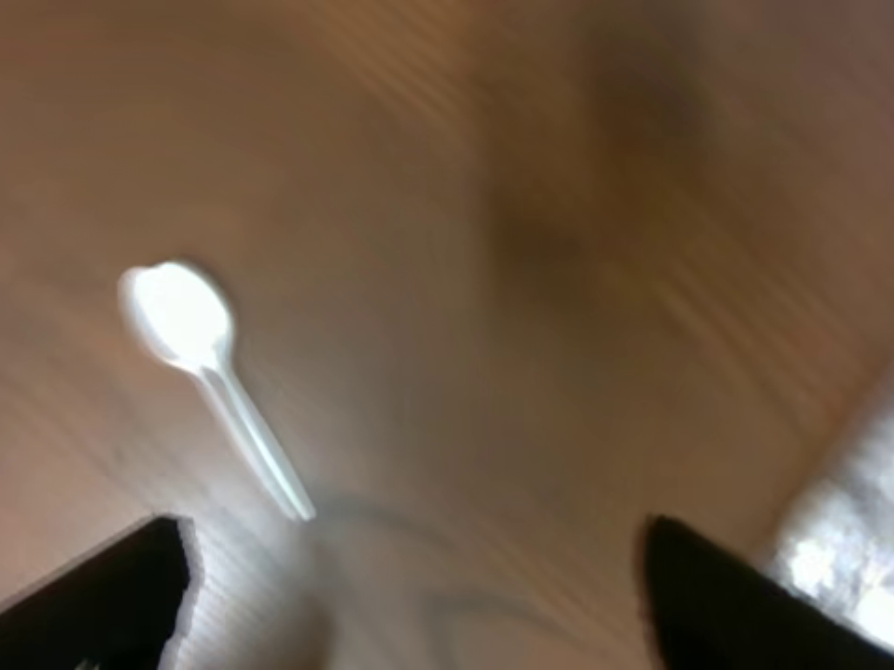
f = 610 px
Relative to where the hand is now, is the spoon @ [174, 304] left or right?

left

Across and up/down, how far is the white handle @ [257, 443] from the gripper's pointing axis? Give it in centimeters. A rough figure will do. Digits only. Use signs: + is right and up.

-9, -14

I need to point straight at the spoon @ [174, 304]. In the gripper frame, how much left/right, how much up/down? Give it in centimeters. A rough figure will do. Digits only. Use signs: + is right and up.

-14, -6

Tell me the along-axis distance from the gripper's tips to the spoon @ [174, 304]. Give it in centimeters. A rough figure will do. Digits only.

25

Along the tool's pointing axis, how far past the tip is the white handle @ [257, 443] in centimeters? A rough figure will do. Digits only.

22

